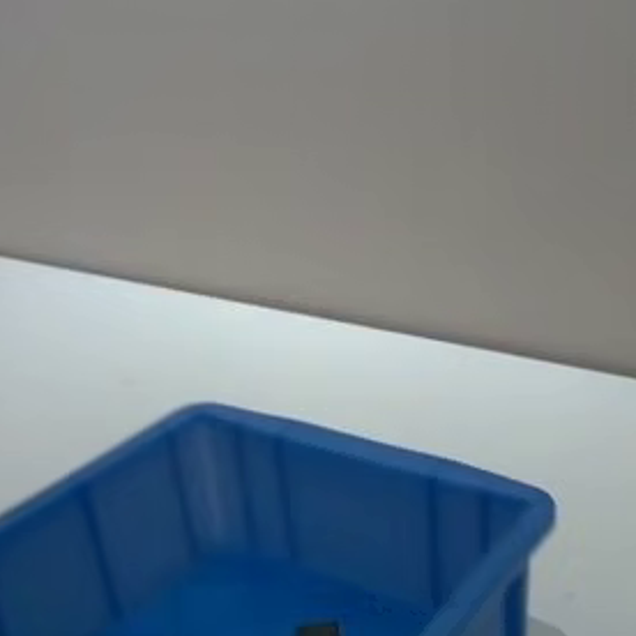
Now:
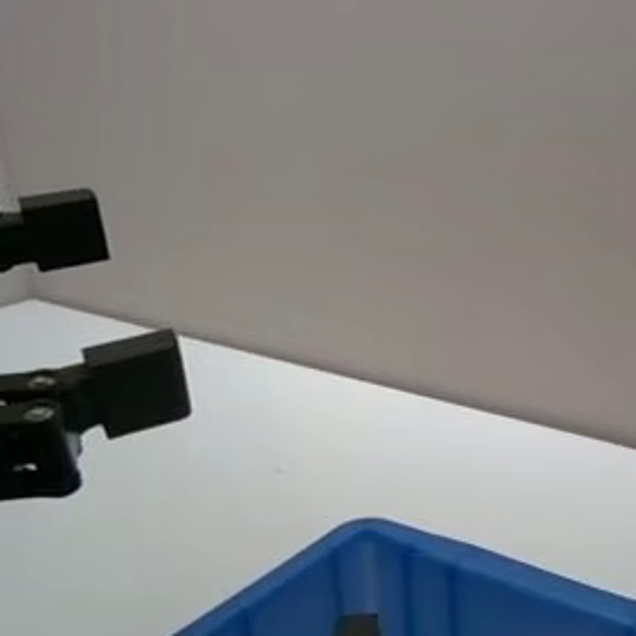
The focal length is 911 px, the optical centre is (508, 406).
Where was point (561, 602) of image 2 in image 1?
[374, 462]
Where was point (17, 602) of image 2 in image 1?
out of view
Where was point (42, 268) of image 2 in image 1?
out of view
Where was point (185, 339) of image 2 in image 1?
[24, 260]
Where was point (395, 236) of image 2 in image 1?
[230, 149]
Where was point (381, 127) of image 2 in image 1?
[209, 40]
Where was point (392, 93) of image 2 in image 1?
[218, 5]
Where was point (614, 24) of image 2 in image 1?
out of view
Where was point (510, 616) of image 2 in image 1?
[332, 479]
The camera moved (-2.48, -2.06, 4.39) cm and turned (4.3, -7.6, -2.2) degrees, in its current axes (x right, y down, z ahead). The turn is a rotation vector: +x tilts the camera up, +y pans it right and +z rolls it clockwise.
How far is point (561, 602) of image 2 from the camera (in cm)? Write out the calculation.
Same point in image 1: (374, 462)
Lens distortion: small
Without the rotation = (374, 462) rotated by (-4.3, 7.6, 2.2) degrees = (492, 527)
Shift in y = 527 - 602 = -75 px
Pixels from centre = 527 - 406 = 121 px
Depth = (focal length * move down - pixels from centre * move ahead) / shift = (911 * (-2.06) - 121 * 4.39) / (-75) = (-1876.66 - 531.19) / (-75) = -2407.85 / (-75) = 32.1 cm
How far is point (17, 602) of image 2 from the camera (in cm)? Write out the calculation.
Same point in image 1: out of view, so can't triangulate
Estimated depth ~ 44.1 cm
